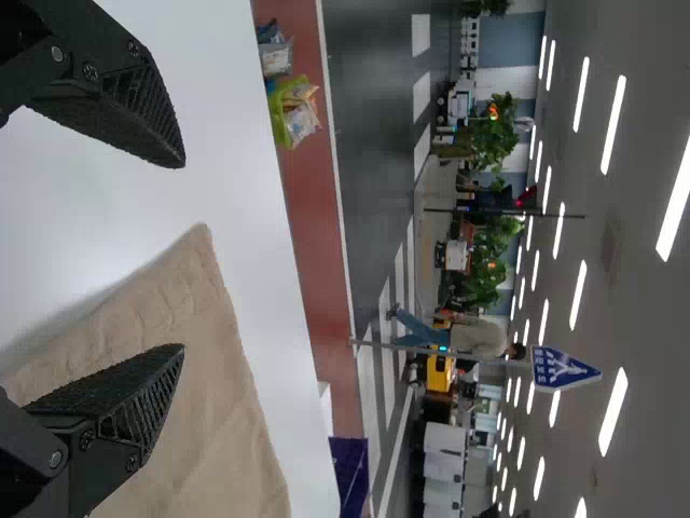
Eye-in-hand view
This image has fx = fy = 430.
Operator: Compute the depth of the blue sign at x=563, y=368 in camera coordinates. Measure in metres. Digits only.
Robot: 3.24
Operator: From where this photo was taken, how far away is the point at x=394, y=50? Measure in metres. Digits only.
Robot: 4.91
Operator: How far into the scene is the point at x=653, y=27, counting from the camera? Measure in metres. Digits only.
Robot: 4.52
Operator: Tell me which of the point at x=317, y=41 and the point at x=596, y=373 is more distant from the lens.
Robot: point at x=596, y=373
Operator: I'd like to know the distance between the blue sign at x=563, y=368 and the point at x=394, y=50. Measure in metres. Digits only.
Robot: 3.83
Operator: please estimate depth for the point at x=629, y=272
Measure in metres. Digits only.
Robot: 4.74
